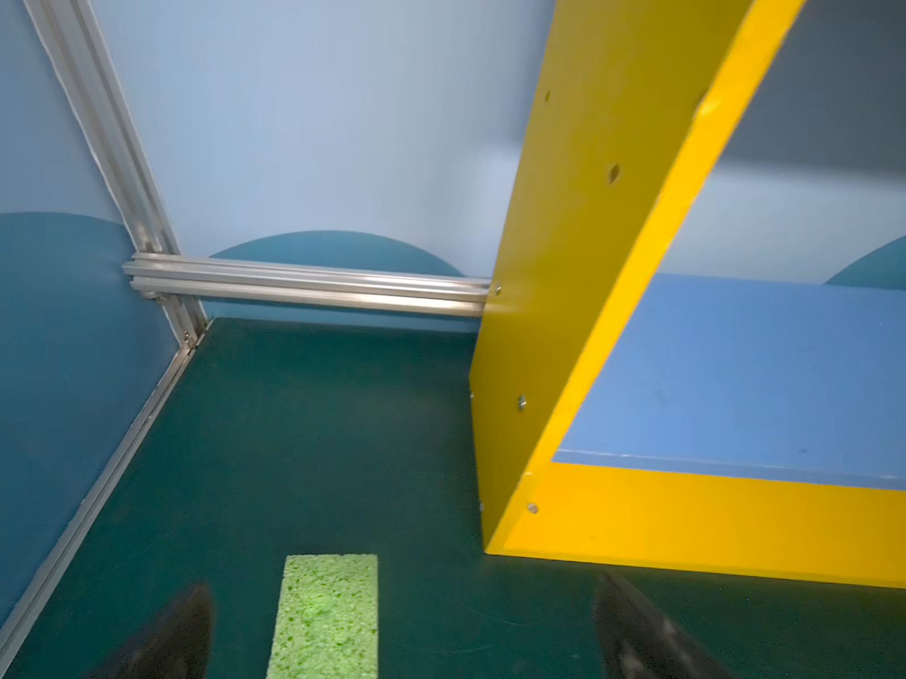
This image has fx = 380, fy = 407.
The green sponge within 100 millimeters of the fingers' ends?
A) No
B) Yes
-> A
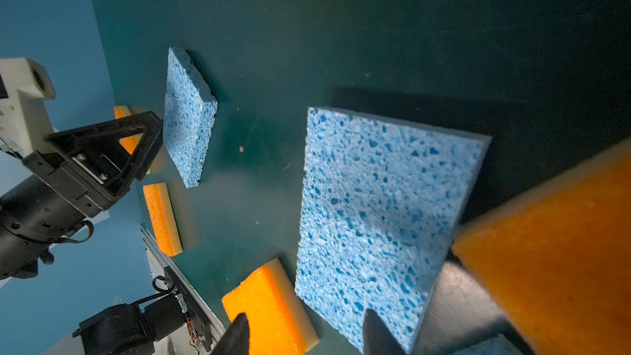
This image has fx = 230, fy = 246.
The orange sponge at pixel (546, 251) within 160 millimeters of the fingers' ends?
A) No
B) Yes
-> B
